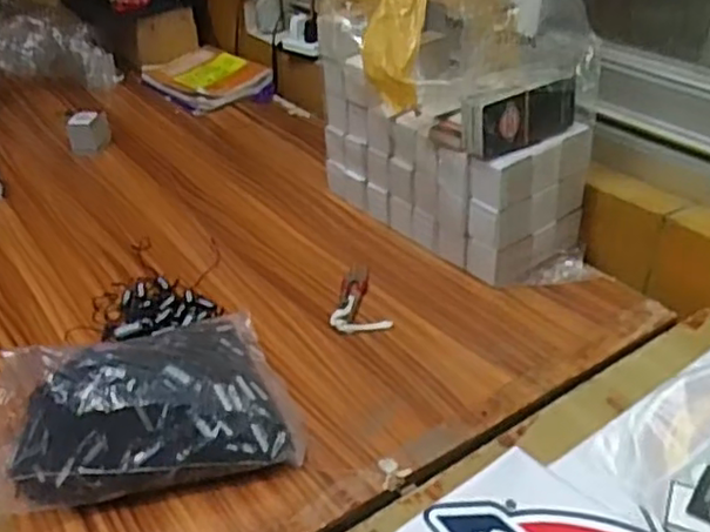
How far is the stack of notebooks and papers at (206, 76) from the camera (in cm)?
124.5
